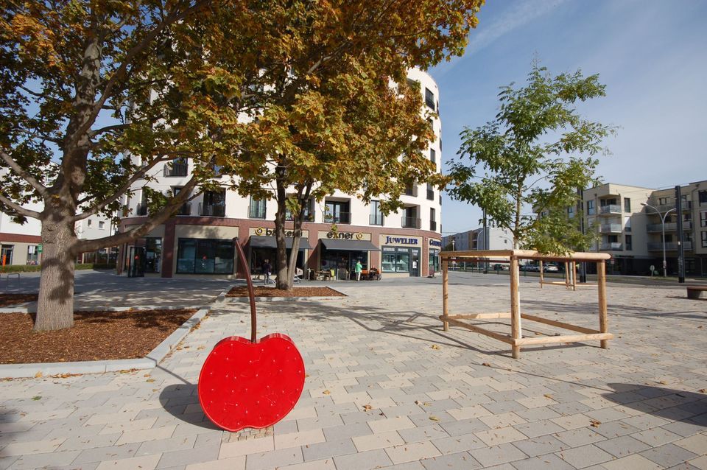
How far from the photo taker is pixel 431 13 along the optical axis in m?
6.53

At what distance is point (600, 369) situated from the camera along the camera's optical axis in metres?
4.97

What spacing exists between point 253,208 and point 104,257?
32047mm

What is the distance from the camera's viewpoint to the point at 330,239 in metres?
27.6

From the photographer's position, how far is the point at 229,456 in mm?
2697

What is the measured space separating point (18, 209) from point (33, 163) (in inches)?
121

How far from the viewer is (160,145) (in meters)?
6.00

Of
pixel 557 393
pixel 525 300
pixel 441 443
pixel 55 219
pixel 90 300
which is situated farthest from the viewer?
pixel 525 300

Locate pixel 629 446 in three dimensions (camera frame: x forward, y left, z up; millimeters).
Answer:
(2947, -2447, -1872)

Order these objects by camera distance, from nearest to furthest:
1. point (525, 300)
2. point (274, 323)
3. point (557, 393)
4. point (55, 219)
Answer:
1. point (557, 393)
2. point (55, 219)
3. point (274, 323)
4. point (525, 300)

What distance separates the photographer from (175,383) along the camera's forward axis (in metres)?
4.25

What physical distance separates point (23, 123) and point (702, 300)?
23541 millimetres

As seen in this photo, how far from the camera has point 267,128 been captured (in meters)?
5.73

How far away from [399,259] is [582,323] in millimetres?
22089

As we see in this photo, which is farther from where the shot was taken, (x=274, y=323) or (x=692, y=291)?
(x=692, y=291)

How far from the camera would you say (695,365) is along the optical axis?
5.26m

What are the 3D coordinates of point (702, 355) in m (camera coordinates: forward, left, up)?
(5.82, -6.11, -2.11)

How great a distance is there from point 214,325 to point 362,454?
6047mm

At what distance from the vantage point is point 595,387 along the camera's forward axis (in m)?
4.29

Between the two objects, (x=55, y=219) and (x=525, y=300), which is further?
(x=525, y=300)

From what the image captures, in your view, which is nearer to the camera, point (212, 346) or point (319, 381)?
point (319, 381)

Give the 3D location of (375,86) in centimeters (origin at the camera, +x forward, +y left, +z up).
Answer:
(832, -54, 372)

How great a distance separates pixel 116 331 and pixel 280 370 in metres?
5.29
